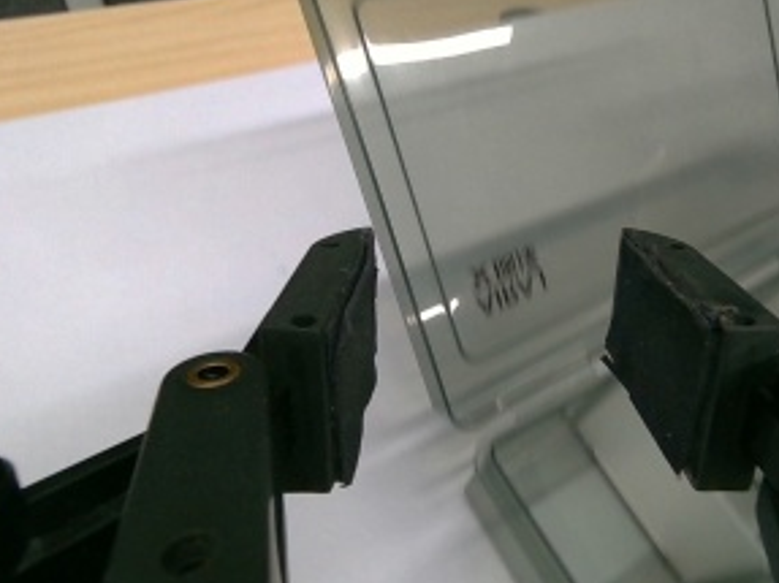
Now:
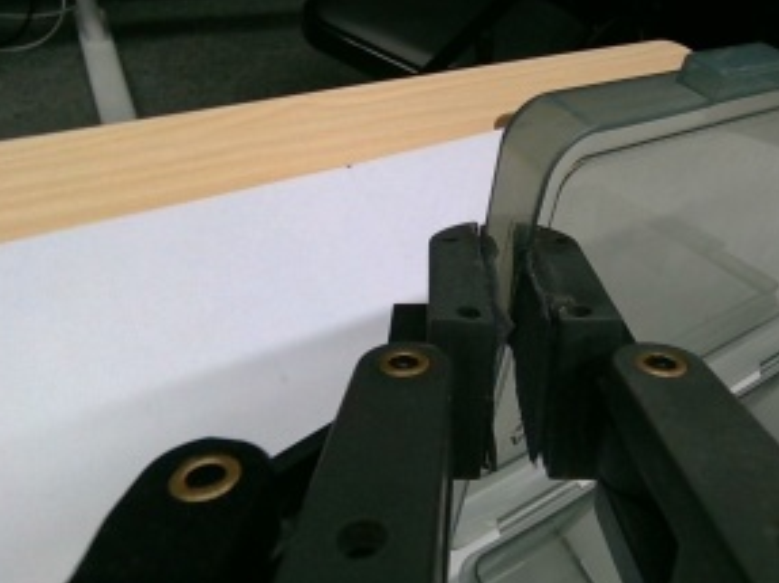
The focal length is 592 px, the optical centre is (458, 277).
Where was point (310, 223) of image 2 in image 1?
[304, 114]
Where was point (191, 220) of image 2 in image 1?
[175, 109]
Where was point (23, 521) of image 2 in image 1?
[12, 409]
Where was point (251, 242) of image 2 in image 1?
[240, 132]
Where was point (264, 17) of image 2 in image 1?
out of view
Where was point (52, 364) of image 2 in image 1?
[33, 253]
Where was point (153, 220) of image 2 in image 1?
[134, 108]
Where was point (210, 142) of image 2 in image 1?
[192, 31]
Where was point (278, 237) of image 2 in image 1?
[269, 127]
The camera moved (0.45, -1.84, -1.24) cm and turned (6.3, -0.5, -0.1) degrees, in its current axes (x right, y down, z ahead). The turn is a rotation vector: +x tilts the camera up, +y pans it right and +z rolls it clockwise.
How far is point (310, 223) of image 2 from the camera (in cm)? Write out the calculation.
In image 1: (304, 114)
Lens distortion: small
With the camera's turn undone = (304, 114) rotated by (-6.3, 0.5, 0.1) degrees = (313, 182)
Shift in y = 182 - 223 = -41 px
Pixels from centre = 182 - 277 = -95 px
Depth = (focal length × move down - pixels from centre × move ahead) / shift = (592 × (-1.84) - (-95) × (-1.24)) / (-41) = (-1089.28 - 117.8) / (-41) = -1207.08 / (-41) = 29.4 cm
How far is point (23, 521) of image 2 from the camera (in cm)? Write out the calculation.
In image 1: (12, 409)
Lens distortion: small
With the camera's turn undone = (12, 409) rotated by (-6.3, 0.5, 0.1) degrees = (6, 477)
Shift in y = 477 - 521 = -44 px
Pixels from centre = 477 - 277 = 200 px
Depth = (focal length × move down - pixels from centre × move ahead) / shift = (592 × (-1.84) - 200 × (-1.24)) / (-44) = (-1089.28 - (-248)) / (-44) = -841.28 / (-44) = 19.1 cm
